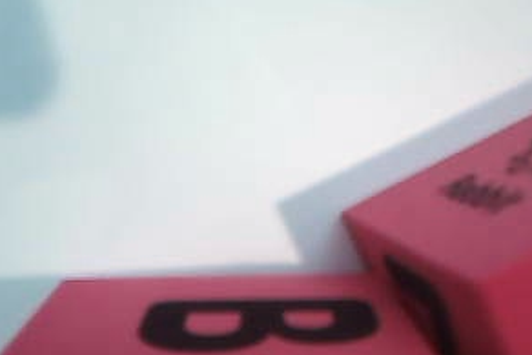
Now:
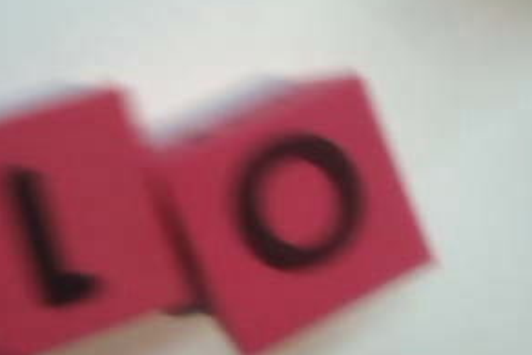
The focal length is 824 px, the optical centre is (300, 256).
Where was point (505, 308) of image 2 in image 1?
out of view
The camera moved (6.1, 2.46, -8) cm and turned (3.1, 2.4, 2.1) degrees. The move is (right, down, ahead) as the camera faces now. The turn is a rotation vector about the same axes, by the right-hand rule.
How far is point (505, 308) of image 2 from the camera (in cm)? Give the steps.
In image 1: out of view, so can't triangulate
Depth by eye ≈ 27.0 cm
